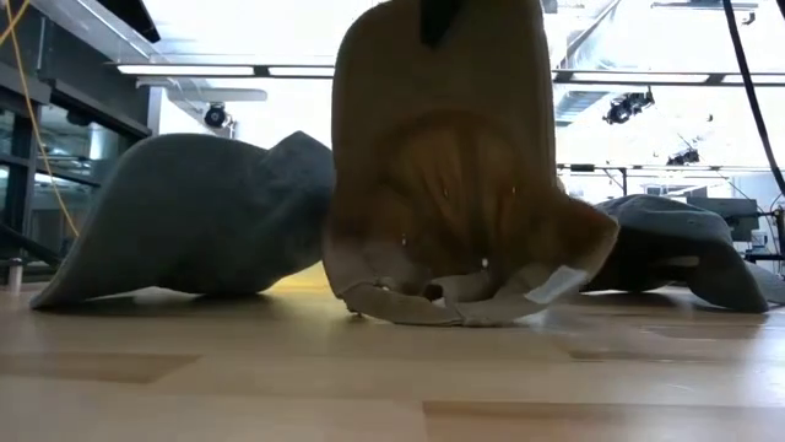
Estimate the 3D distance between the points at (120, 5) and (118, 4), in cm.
0.2
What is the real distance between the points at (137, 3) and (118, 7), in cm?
1.7
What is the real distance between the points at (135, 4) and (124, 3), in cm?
0.8
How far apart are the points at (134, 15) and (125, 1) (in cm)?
1.2
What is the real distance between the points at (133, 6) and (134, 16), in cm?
0.8
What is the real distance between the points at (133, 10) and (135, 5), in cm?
0.5
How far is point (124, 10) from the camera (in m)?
0.361
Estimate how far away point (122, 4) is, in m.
0.358
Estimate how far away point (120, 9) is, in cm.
35.9
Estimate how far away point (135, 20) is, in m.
0.368
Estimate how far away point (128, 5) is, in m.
0.361
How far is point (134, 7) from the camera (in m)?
0.364
